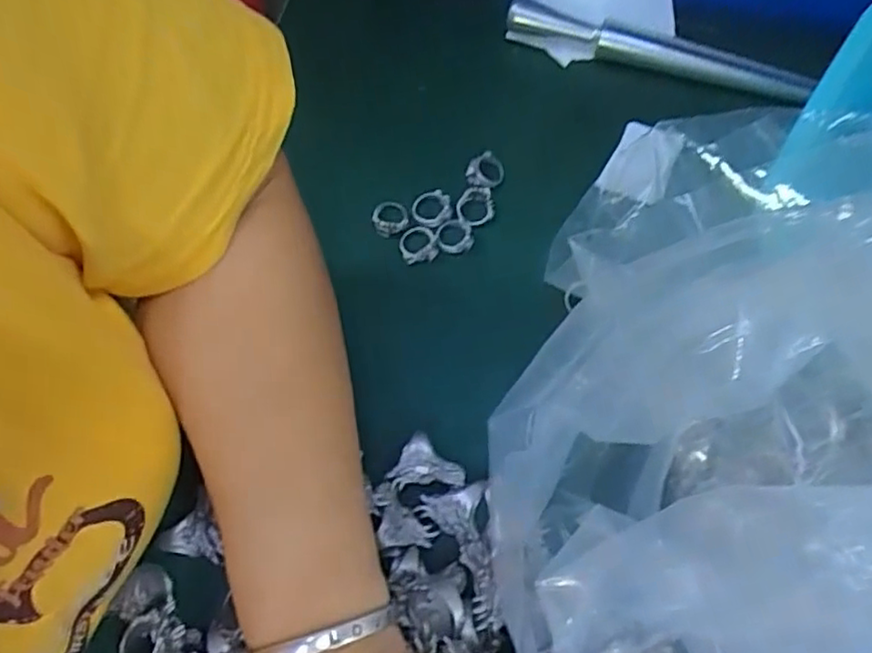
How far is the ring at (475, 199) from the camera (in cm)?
38.8
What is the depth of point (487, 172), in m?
0.39
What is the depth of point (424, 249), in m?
0.37
